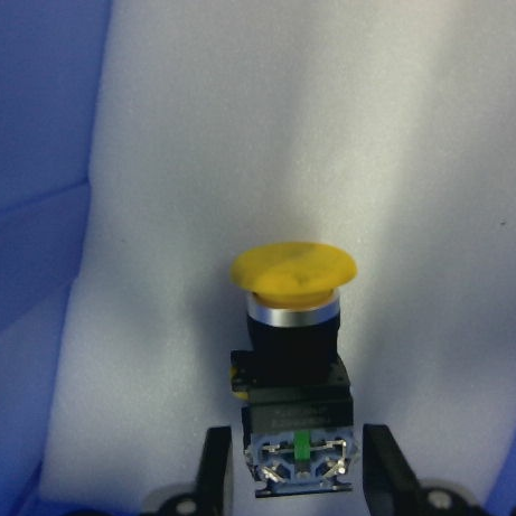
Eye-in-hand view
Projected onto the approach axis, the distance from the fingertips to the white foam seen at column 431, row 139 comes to 0.024m.
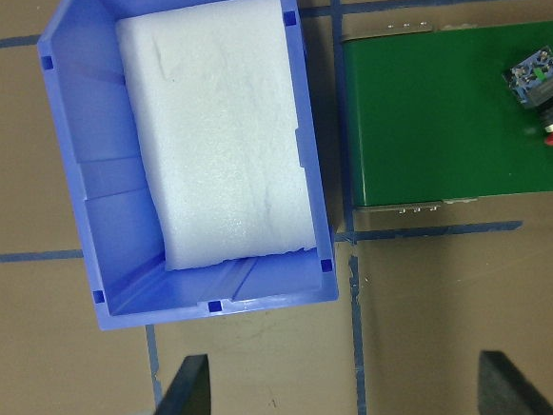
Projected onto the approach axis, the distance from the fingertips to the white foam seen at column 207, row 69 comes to 0.298m.
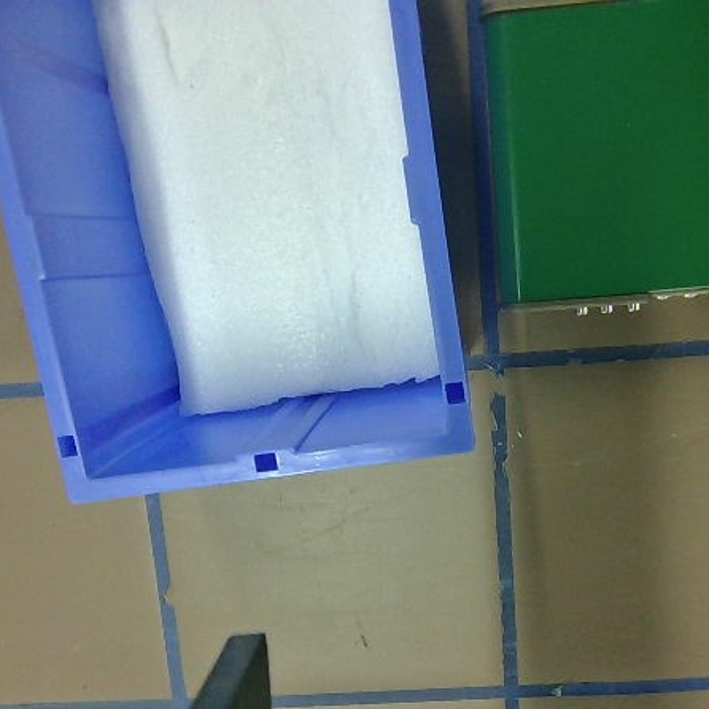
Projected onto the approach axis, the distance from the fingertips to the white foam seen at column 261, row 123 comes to 0.291m.
